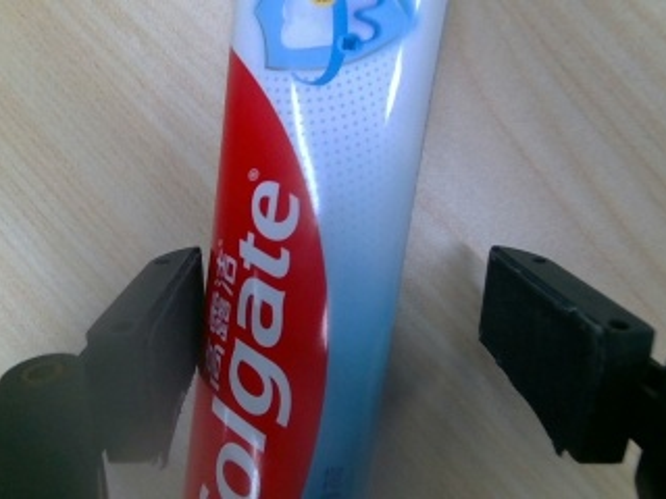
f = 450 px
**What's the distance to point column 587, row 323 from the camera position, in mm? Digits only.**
68

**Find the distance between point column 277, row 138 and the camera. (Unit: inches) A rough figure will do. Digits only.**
3

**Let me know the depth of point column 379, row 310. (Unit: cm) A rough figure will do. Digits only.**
9

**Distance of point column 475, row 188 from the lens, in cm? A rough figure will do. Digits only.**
12

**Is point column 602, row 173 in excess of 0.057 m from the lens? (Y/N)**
Y

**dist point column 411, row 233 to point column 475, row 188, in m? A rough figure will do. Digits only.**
0.02

